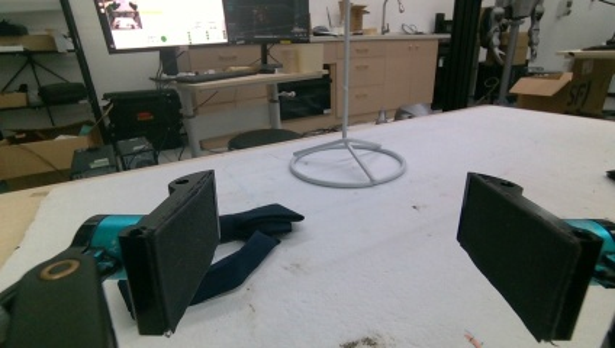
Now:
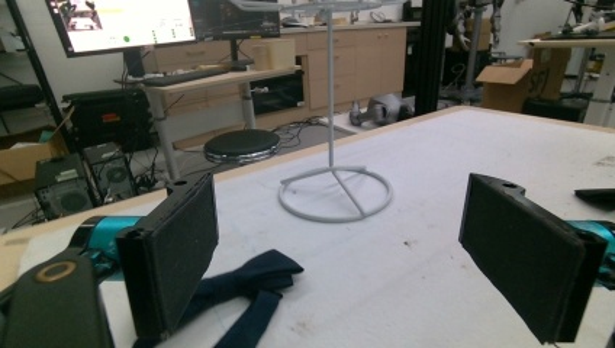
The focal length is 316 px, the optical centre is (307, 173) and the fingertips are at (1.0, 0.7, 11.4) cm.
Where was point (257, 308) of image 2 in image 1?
[251, 245]
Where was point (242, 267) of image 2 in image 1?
[243, 212]
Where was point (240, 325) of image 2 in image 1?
[231, 259]
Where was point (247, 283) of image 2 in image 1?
[245, 224]
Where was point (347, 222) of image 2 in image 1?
[356, 188]
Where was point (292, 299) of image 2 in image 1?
[289, 245]
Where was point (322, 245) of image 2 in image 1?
[327, 205]
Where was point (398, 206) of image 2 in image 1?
[410, 178]
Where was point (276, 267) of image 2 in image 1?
[275, 213]
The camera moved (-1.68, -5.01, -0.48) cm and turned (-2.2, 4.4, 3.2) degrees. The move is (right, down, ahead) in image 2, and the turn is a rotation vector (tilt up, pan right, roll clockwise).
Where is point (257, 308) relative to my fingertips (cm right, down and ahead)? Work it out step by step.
In image 1: (251, 245)
Lens distortion: small
Without the rotation = (251, 245) rotated by (2.2, -4.4, -3.2) degrees = (230, 237)
Shift in y = 237 - 308 = -71 px
Pixels from centre = 237 - 173 = 64 px
Depth = (focal length × move down - pixels from centre × move ahead) / shift = (316 × (-5.01) - 64 × (-0.48)) / (-71) = (-1583.16 - (-30.72)) / (-71) = -1552.44 / (-71) = 21.9 cm
Right of the camera = (x - centre x) × depth / focal length = (257 - 307) × 21.9 / 316 = -3.5 cm
Down from the camera = (y - centre y) × depth / focal length = (308 - 173) × 21.9 / 316 = 9.4 cm
Offset = (right, down, depth) - fingertips = (-3.5, 9.4, 21.9) - (1.0, 0.7, 11.4) = (-4.5, 8.7, 10.5) cm
Is that point where the fingertips would close? no
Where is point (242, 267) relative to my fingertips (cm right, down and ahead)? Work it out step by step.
In image 1: (243, 212)
Lens distortion: small
Without the rotation = (243, 212) rotated by (2.2, -4.4, -3.2) degrees = (220, 205)
Shift in y = 205 - 267 = -62 px
Pixels from centre = 205 - 173 = 32 px
Depth = (focal length × move down - pixels from centre × move ahead) / shift = (316 × (-5.01) - 32 × (-0.48)) / (-62) = (-1583.16 - (-15.36)) / (-62) = -1567.8 / (-62) = 25.3 cm
Right of the camera = (x - centre x) × depth / focal length = (242 - 307) × 25.3 / 316 = -5.2 cm
Down from the camera = (y - centre y) × depth / focal length = (267 - 173) × 25.3 / 316 = 7.5 cm
Offset = (right, down, depth) - fingertips = (-5.2, 7.5, 25.3) - (1.0, 0.7, 11.4) = (-6.2, 6.8, 13.9) cm
Is that point where the fingertips would close? no
